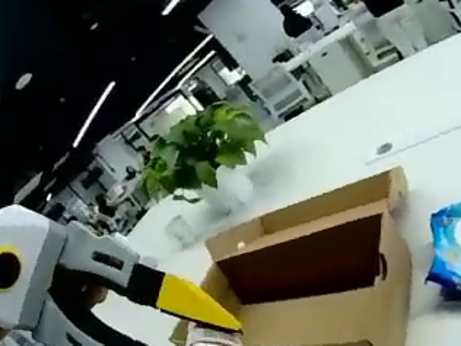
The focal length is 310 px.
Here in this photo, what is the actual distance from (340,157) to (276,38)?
525.0cm

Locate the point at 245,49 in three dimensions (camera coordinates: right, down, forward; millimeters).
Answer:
(299, -2357, 5510)

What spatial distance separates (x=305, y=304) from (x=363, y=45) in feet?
11.161

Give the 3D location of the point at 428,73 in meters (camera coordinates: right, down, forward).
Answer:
(0.545, -0.295, 0.703)

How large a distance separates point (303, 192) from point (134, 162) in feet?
17.061

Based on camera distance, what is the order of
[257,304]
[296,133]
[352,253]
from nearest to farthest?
[352,253]
[257,304]
[296,133]

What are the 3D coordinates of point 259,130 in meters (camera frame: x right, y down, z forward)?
(0.076, -0.114, 0.823)

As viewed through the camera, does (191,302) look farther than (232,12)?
No

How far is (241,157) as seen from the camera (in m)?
0.837

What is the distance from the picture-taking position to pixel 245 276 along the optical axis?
45.9 cm

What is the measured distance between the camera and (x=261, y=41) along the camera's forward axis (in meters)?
5.377

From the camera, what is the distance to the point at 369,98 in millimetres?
853

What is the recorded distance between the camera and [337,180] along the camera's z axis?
0.612m

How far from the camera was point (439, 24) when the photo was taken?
2222mm

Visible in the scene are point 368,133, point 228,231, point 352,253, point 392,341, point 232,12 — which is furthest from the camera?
point 232,12

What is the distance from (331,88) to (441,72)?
267.2cm

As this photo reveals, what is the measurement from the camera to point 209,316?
0.145 m

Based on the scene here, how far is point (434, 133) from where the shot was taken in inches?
19.08

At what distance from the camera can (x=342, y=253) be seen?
348mm

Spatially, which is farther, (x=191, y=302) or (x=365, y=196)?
(x=365, y=196)

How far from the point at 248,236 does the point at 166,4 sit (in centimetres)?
457.0

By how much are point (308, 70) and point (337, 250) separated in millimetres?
3465

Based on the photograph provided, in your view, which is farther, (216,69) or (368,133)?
(216,69)
